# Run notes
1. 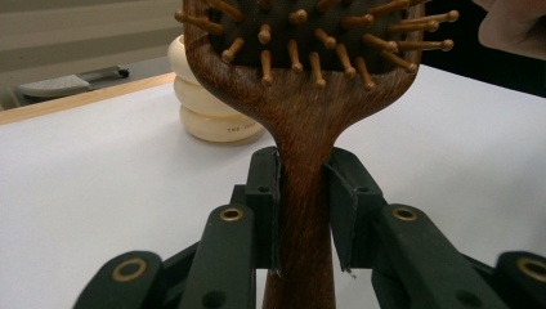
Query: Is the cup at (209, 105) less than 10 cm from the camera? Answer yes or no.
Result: no
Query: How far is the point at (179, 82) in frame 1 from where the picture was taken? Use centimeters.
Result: 27.9 cm
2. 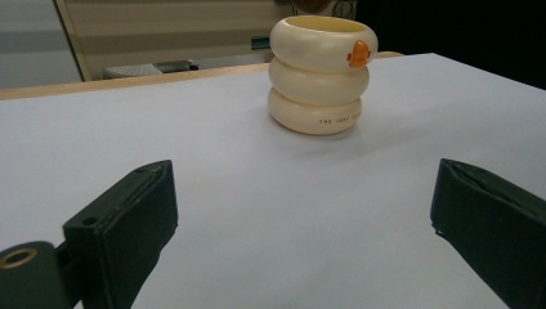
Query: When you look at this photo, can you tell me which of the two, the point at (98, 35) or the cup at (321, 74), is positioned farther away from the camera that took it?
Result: the point at (98, 35)
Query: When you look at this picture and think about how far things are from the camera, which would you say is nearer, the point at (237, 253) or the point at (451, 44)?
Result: the point at (237, 253)
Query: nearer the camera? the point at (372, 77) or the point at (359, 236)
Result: the point at (359, 236)
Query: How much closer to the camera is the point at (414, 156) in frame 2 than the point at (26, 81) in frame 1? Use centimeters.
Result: 86.0 cm
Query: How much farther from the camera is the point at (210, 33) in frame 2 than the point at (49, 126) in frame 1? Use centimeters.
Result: 104.1 cm
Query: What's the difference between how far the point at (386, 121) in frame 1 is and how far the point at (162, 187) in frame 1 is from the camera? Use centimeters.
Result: 10.0 cm
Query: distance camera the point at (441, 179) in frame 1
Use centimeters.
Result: 26.7 cm
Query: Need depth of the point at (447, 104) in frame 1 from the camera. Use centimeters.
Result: 39.7 cm
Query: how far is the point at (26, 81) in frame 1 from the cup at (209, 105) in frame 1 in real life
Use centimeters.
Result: 129.7 cm
